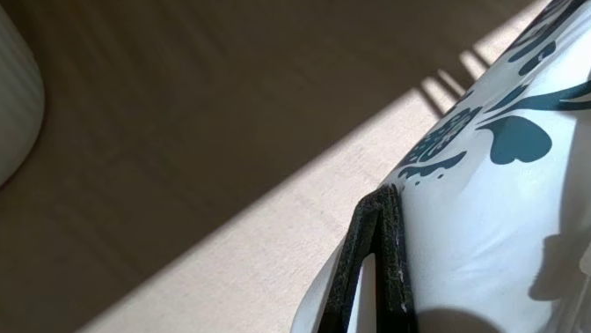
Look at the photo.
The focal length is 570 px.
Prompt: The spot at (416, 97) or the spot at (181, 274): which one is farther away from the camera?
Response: the spot at (416, 97)

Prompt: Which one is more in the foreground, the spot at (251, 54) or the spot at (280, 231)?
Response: the spot at (280, 231)

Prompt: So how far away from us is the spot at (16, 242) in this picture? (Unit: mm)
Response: 206 mm

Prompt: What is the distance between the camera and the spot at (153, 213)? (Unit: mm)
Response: 210 mm

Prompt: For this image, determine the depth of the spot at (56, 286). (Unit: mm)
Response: 199 mm

